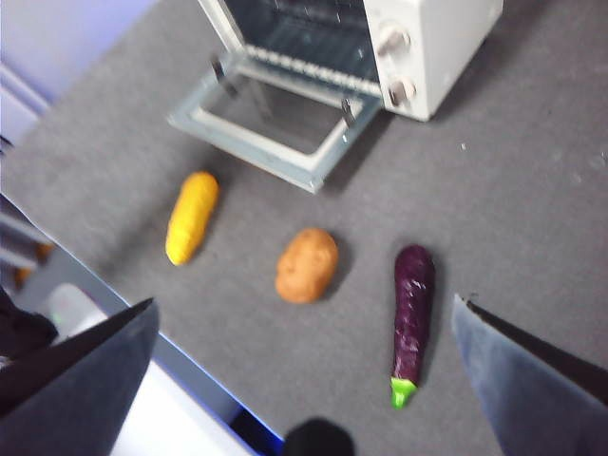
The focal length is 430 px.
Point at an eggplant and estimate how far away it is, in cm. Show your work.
Location: (413, 310)
Opposite edges: (410, 396), (415, 245)
Size in pixels = √((415 - 410)² + (396 - 245)²) = 151 px
Actual size ≈ 15.6 cm
Depth = focal length × actual size / size in pixels = 430 × 15.6 / 151 = 44.4 cm
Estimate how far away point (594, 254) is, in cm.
44.6
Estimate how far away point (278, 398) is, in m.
0.473
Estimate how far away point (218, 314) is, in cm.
53.8
